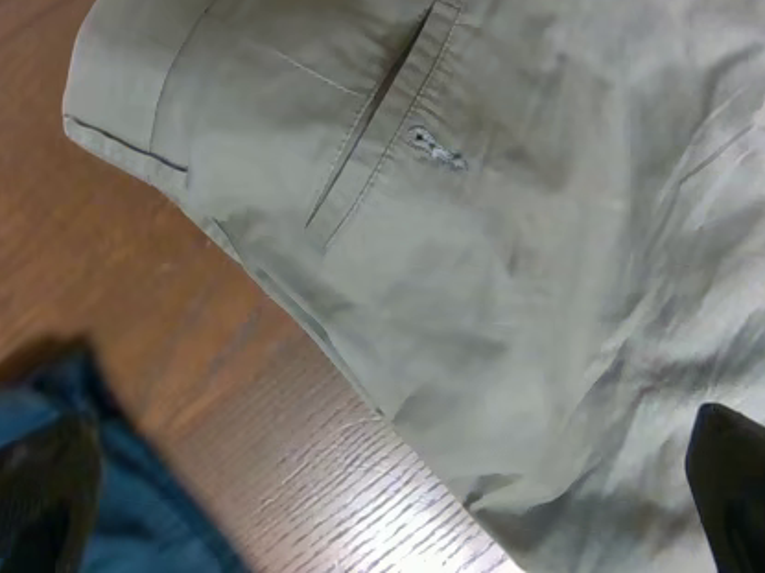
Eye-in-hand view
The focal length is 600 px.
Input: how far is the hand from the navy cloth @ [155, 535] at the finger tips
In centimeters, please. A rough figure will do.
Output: About 26 centimeters.
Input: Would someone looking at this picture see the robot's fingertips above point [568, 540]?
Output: Yes.
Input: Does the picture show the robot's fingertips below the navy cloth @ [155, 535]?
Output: No.
